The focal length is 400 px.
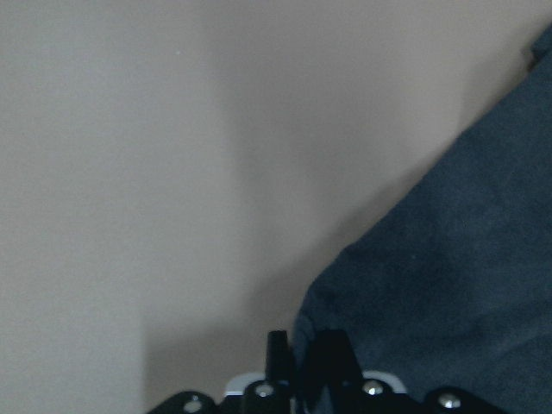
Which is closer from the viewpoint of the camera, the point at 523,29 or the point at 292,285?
the point at 292,285

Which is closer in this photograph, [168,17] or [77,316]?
[77,316]

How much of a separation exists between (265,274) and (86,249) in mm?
72

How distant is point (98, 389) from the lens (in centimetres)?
15.4

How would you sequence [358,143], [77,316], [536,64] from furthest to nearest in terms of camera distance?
1. [536,64]
2. [358,143]
3. [77,316]

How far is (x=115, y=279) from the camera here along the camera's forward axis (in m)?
0.160

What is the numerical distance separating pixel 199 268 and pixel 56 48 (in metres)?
0.112

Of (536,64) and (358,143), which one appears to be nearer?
(358,143)

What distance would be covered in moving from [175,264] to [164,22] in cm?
10.8

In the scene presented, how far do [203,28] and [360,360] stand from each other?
0.533 ft

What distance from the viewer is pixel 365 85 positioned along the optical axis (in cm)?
18.7

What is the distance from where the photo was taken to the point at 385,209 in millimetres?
180

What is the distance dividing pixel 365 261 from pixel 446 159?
66 millimetres

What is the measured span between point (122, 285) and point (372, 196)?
0.112 metres

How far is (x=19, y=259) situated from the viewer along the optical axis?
0.155 meters

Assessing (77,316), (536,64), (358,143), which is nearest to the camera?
(77,316)

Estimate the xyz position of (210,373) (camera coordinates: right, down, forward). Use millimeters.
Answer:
(-26, 66, 161)

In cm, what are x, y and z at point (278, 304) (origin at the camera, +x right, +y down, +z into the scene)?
(0.1, 4.0, 16.8)

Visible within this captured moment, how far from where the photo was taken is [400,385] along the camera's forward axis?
0.113m

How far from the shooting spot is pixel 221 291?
6.51 inches

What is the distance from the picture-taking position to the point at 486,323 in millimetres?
181

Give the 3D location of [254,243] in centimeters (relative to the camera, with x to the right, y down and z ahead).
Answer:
(-0.9, 1.5, 16.9)

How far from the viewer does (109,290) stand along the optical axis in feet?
0.523
